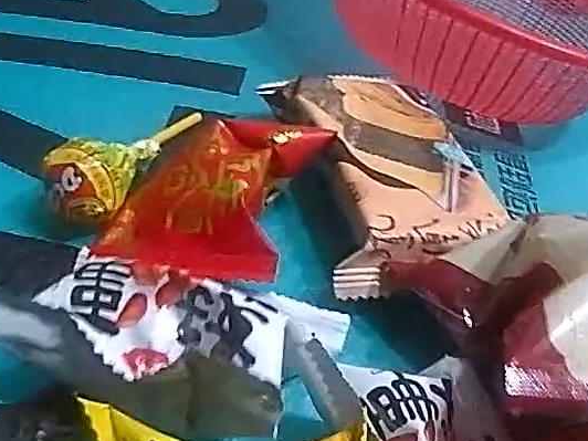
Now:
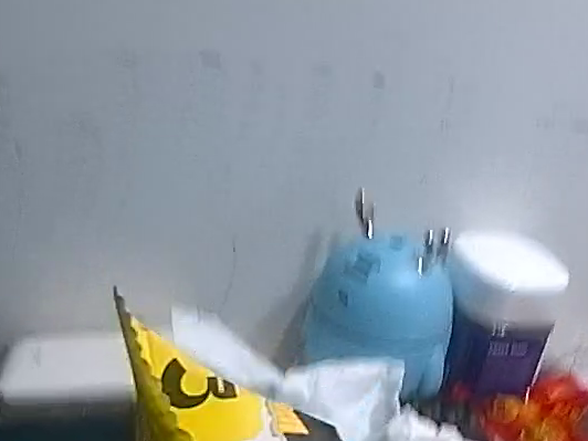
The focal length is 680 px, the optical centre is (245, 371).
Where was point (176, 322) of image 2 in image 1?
out of view
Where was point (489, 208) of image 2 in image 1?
out of view
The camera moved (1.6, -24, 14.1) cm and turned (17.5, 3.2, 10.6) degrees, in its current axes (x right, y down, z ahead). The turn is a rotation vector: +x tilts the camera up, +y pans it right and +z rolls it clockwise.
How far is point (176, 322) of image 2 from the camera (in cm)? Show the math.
Same point in image 1: out of view, so can't triangulate
Depth by eye: about 36.1 cm
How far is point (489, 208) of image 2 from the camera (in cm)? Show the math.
Same point in image 1: out of view, so can't triangulate
Depth by eye: about 40.1 cm
